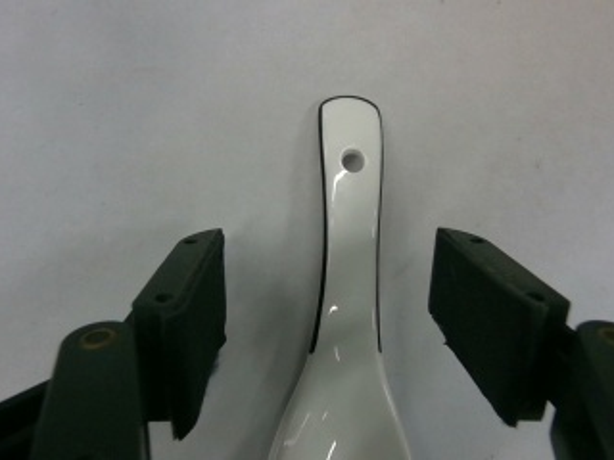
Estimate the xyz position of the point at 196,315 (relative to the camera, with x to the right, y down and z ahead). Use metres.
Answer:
(-0.019, 0.015, 0.071)

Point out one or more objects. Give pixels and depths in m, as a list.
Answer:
- glossy white ceramic soup spoon (350, 317): 0.116 m

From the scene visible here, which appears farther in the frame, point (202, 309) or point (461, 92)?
point (461, 92)

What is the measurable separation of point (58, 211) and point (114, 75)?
4.0 cm

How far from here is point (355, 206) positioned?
0.381ft

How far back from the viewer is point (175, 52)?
113mm

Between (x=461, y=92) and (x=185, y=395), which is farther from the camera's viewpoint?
(x=461, y=92)

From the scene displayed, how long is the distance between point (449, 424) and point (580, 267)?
0.207 ft

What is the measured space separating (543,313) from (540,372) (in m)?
0.011

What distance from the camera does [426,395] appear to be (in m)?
0.125

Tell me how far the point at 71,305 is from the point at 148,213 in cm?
3.2

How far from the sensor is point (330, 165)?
0.375 ft

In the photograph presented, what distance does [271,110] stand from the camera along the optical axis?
117mm

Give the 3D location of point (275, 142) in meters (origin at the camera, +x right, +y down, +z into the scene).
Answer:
(-0.009, -0.025, 0.117)

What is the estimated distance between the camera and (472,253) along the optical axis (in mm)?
84

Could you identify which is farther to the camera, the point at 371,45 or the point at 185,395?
the point at 371,45

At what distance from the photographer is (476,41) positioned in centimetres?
12.5

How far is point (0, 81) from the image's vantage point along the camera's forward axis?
0.106 meters
